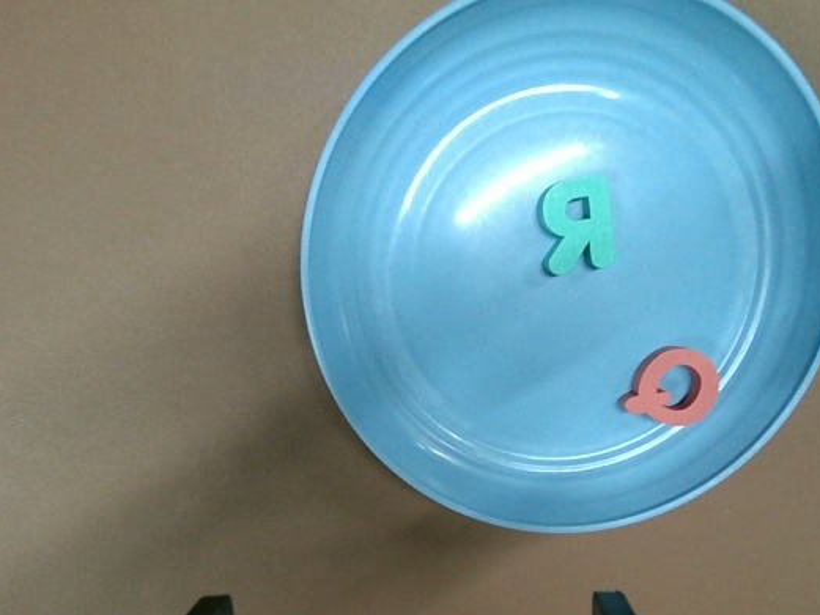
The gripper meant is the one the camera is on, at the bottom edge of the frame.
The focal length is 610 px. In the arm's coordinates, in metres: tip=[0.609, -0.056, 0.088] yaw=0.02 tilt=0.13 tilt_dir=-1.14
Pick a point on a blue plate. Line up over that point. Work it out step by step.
Blue plate: pixel (421, 455)
Where the gripper would land: (414, 499)
Error right in the picture ≈ 0.002 m
Error up in the picture ≈ 0.014 m
Picture right, in the arm's axes = (cos(yaw), sin(yaw)) = (cos(0.02), sin(0.02)) = (1.000, 0.020)
Picture up, in the arm's axes = (-sin(yaw), cos(yaw)) = (-0.020, 1.000)
Move = error right × picture right + error up × picture up = 0.002 × (1.000, 0.020) + 0.014 × (-0.020, 1.000) = (0.002, 0.014) m
Goal = tip + move = (0.609, -0.056) + (0.002, 0.014) = (0.611, -0.042) m
Length of the move = √(0.002² + 0.014²) = 0.014 m
Lined up already (within 0.02 m)? 0.014 < 0.02, so yes
